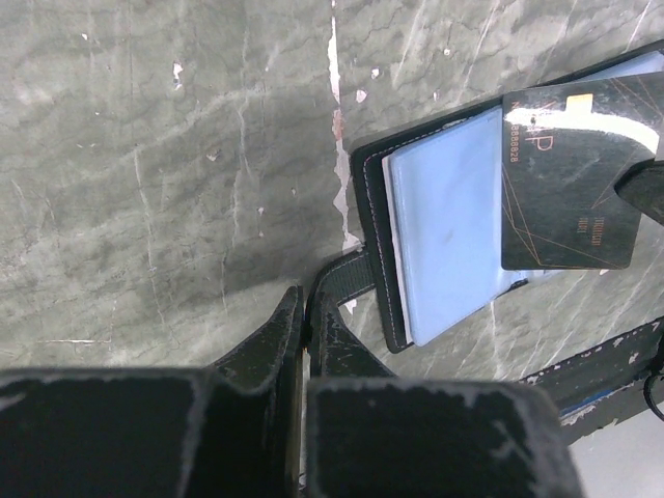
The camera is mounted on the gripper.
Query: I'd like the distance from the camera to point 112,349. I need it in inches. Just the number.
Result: 5.8
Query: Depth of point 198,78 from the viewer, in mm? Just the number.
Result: 118
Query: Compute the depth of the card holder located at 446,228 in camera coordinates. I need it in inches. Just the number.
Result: 6.7
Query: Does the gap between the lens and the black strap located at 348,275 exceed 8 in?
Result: Nope
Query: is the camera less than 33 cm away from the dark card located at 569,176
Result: Yep
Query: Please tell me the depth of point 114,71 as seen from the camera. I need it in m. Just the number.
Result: 0.109
